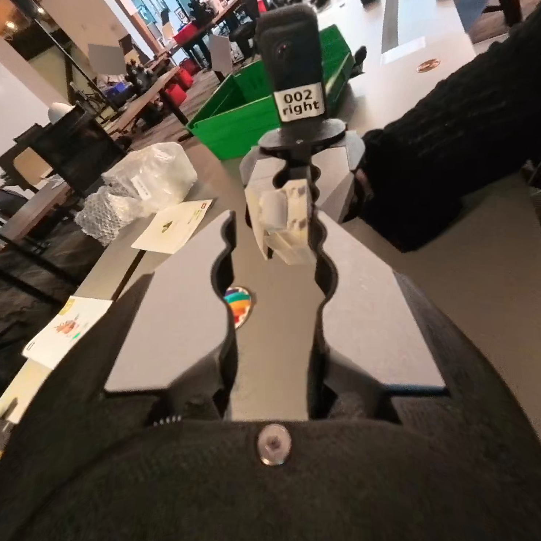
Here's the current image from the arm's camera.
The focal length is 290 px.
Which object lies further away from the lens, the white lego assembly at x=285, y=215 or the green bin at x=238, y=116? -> The green bin.
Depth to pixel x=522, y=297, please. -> 21.9 centimeters.
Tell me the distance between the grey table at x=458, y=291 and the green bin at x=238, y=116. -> 44.9 centimeters.
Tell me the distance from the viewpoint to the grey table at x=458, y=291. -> 24.4 centimeters.
